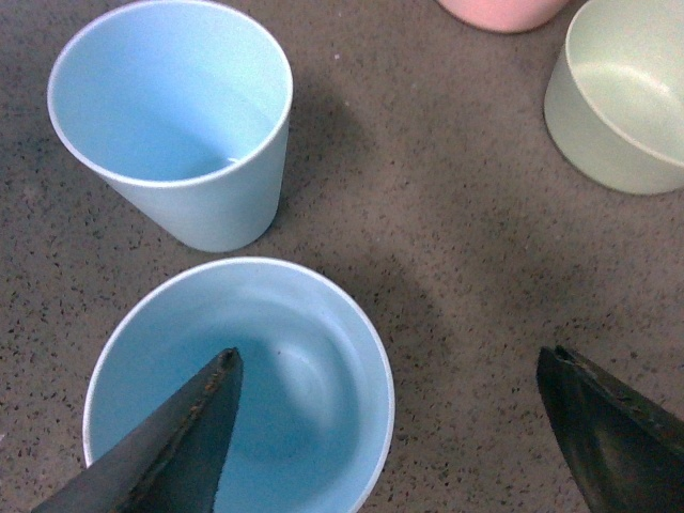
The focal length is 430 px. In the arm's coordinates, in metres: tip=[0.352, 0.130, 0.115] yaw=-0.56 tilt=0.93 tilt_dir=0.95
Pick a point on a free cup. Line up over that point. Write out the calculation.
Free cup: at (169, 93)
Where the gripper would land: (366, 368)
Error right in the image ~ -0.077 m
Error up in the image ~ 0.113 m
Image right, in the arm's axes = (cos(yaw), sin(yaw)) = (cos(-0.56), sin(-0.56)) = (0.847, -0.531)
Image up, in the arm's axes = (-sin(yaw), cos(yaw)) = (0.531, 0.847)
Move = error right * image right + error up * image up = -0.077 * (0.847, -0.531) + 0.113 * (0.531, 0.847) = (-0.005, 0.137) m
New position = tip + move = (0.352, 0.130) + (-0.005, 0.137) = (0.347, 0.267) m
Length of the move = sqrt((-0.005)**2 + 0.137**2) = 0.137 m
Lined up before moving (within 0.02 m)? 0.137 >= 0.02, so no
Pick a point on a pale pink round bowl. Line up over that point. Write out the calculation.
Pale pink round bowl: at (509, 16)
Where the gripper would land: (366, 368)
Error right in the image ~ 0.100 m
Error up in the image ~ 0.223 m
Image right, in the arm's axes = (cos(yaw), sin(yaw)) = (cos(-0.56), sin(-0.56)) = (0.847, -0.531)
Image up, in the arm's axes = (-sin(yaw), cos(yaw)) = (0.531, 0.847)
Move = error right * image right + error up * image up = 0.100 * (0.847, -0.531) + 0.223 * (0.531, 0.847) = (0.203, 0.136) m
New position = tip + move = (0.352, 0.130) + (0.203, 0.136) = (0.555, 0.266) m
Length of the move = sqrt(0.203**2 + 0.136**2) = 0.244 m
Lined up before moving (within 0.02 m)? 0.244 >= 0.02, so no
